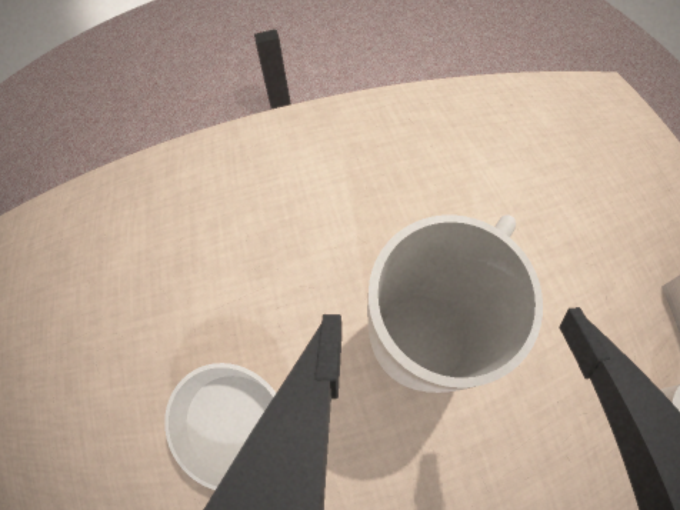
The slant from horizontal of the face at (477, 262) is 89°.
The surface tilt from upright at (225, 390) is 90°.
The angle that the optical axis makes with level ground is 64°.
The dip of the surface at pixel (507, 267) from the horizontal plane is 90°.
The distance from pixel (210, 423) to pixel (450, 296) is 17 centimeters.
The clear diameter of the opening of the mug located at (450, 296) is 7 centimeters.
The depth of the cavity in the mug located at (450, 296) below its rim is 8 centimeters.
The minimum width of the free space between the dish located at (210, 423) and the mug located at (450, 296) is 6 centimeters.
